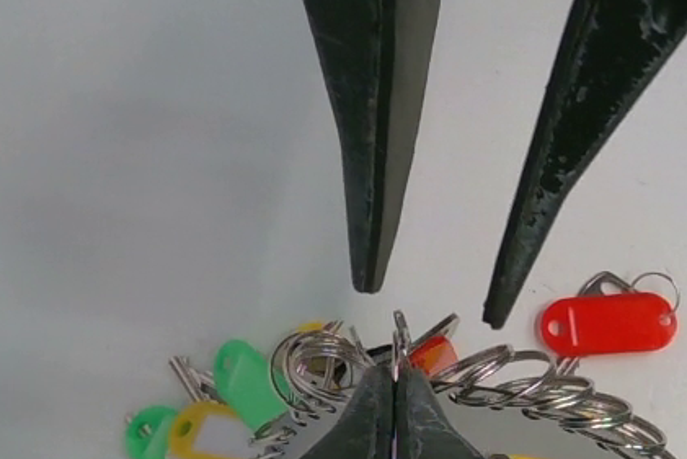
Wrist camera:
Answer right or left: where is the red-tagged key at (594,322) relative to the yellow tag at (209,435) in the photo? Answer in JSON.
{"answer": "right"}
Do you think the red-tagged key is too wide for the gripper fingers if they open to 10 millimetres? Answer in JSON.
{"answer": true}
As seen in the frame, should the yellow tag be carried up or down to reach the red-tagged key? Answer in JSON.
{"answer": "up"}
